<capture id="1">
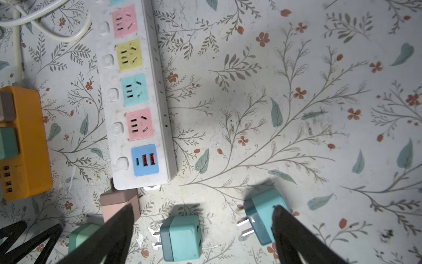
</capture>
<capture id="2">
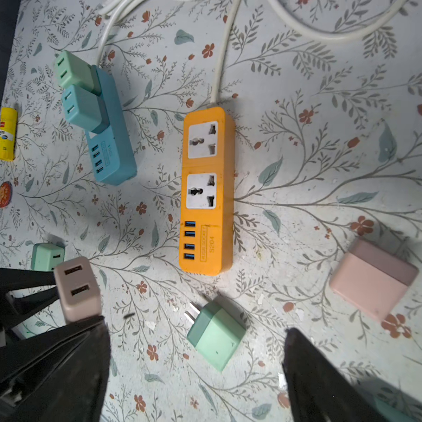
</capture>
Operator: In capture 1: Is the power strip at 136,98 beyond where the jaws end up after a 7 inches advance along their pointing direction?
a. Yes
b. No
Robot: b
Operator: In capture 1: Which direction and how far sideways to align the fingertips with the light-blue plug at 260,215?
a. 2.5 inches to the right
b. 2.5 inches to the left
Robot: a
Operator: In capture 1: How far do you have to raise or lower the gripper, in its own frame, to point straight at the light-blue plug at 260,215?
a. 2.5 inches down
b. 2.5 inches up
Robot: a
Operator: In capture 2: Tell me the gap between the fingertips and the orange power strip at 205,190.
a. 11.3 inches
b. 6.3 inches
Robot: b
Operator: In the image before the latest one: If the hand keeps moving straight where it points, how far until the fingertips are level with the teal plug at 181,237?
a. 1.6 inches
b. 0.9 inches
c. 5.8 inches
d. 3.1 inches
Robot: a
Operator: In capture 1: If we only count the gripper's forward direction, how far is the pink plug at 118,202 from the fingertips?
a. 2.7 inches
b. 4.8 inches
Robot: a
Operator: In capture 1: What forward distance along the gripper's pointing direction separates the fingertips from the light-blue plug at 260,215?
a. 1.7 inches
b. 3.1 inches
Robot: a
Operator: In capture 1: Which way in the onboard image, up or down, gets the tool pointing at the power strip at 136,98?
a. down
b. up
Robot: b
